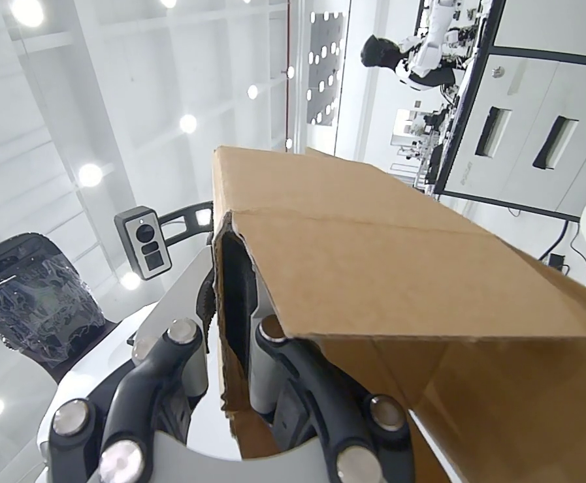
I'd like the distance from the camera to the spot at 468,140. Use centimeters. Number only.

82.2

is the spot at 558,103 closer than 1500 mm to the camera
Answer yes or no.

yes

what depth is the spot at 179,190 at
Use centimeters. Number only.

505.4

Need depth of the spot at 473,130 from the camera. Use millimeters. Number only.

803

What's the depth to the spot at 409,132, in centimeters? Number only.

733.9

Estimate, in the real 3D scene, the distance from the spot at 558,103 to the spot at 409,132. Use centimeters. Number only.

723.8

